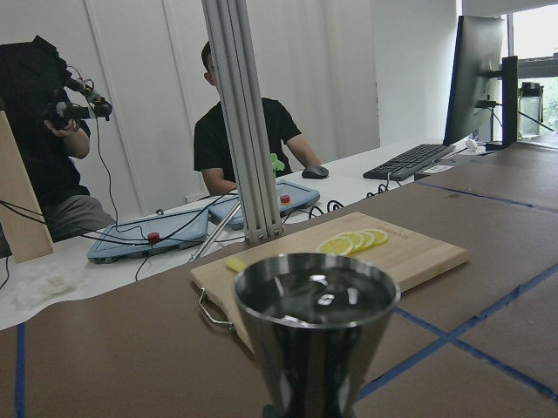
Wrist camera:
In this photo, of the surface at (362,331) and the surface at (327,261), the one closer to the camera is the surface at (362,331).
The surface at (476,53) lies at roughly 107.8 centimeters from the camera.
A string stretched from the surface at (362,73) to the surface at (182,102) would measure 112.6 centimeters.
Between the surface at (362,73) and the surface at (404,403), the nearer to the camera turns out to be the surface at (404,403).
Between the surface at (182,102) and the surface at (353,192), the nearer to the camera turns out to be the surface at (353,192).
